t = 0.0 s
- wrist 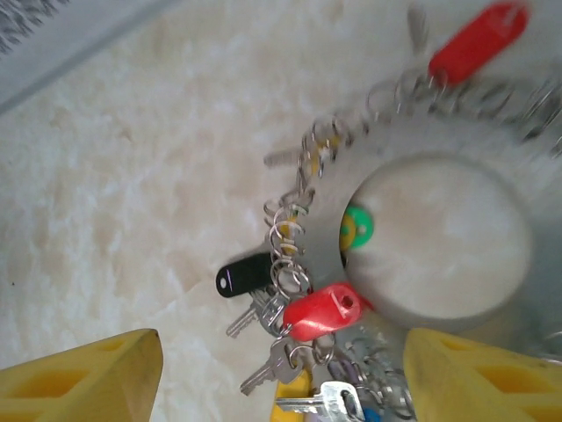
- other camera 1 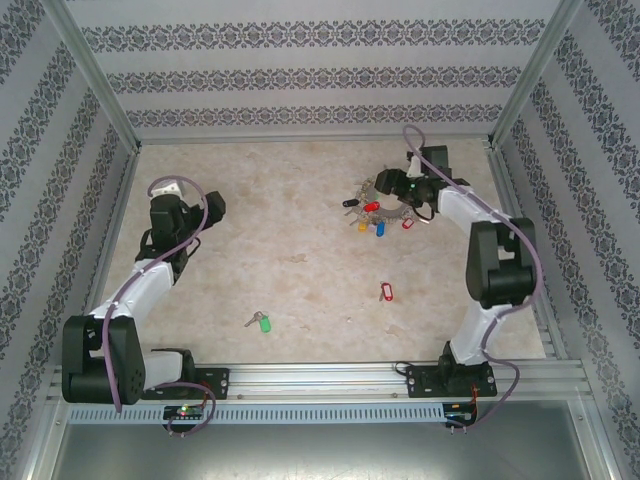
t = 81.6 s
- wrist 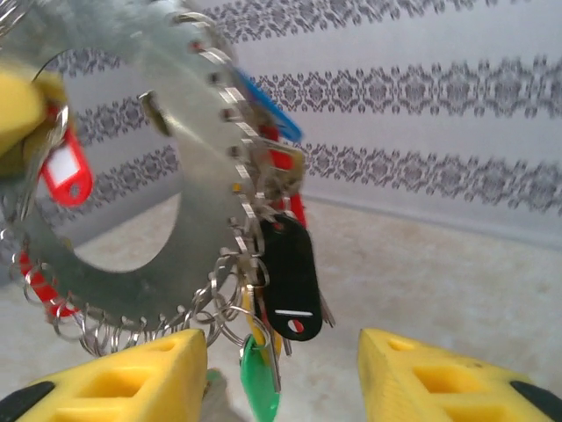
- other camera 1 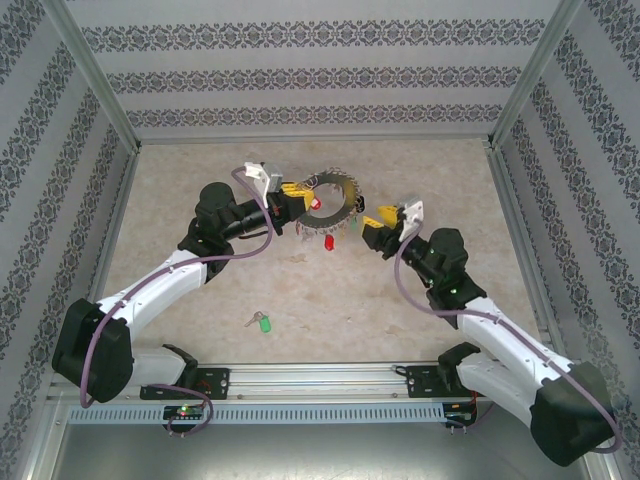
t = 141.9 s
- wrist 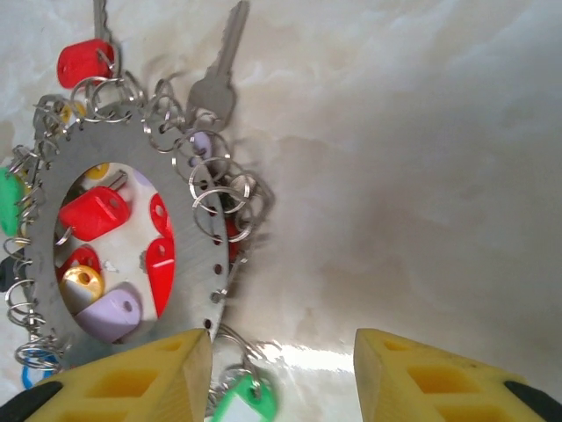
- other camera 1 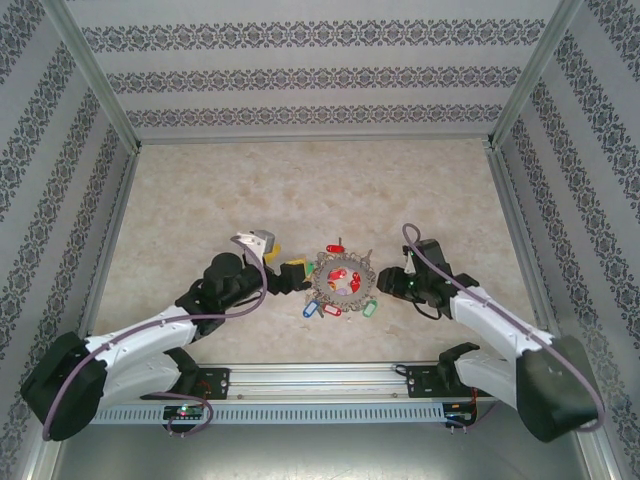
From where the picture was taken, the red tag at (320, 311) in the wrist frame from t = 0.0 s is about eighteen centimetres away.
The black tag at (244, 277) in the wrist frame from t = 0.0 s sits twenty-three centimetres from the camera.
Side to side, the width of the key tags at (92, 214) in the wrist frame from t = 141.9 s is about two centimetres.
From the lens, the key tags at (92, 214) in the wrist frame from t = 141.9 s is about seventeen centimetres away.
